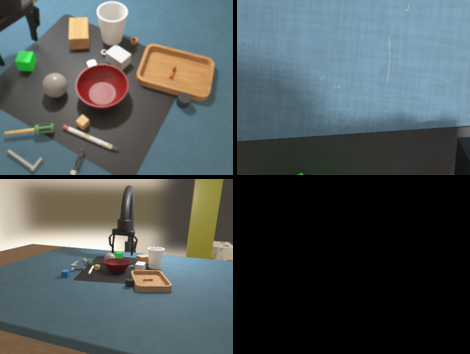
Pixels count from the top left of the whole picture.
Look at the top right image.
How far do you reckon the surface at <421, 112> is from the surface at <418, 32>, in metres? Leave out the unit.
0.030
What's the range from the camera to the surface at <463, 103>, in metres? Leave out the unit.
0.137
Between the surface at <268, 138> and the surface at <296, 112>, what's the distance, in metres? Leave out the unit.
0.016
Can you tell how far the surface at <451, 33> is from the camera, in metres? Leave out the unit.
0.131
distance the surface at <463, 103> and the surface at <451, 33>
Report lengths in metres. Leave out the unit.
0.027
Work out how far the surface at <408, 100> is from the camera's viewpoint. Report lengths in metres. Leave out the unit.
0.139
